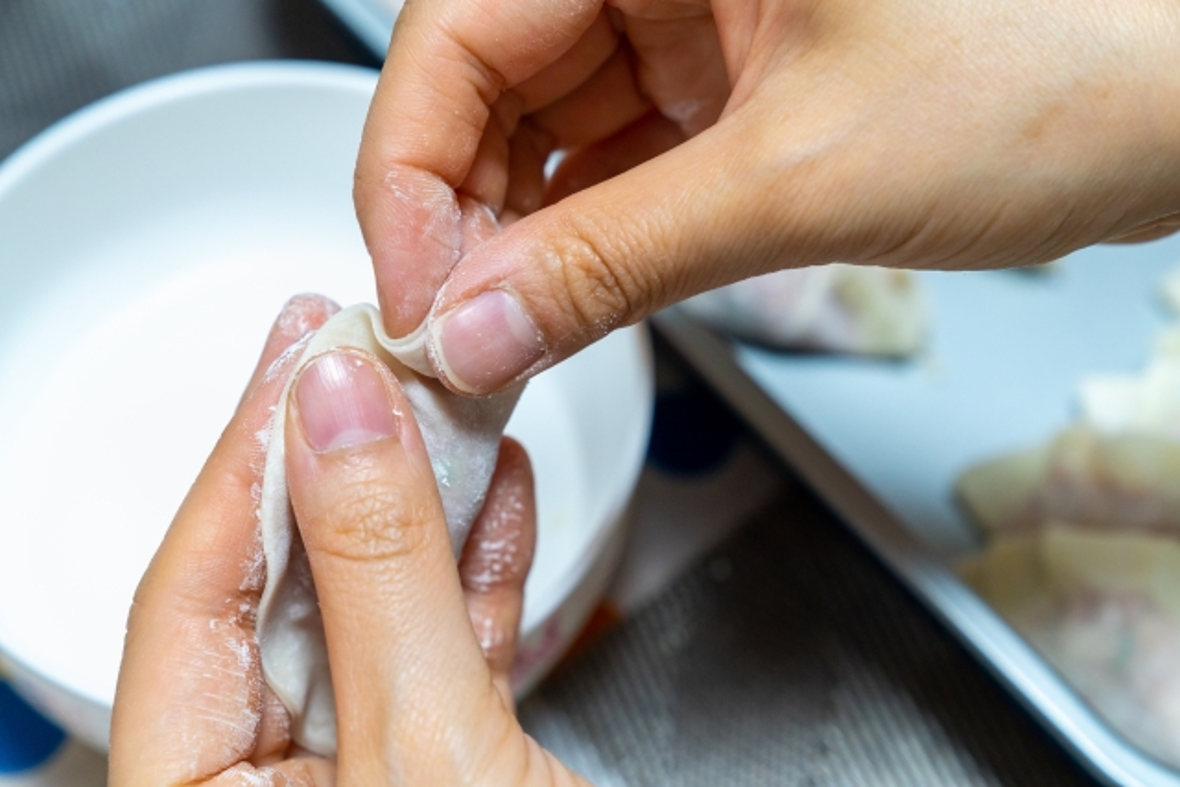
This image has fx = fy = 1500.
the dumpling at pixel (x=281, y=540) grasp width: 1.4 inches
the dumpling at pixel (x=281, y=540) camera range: 9.4 inches
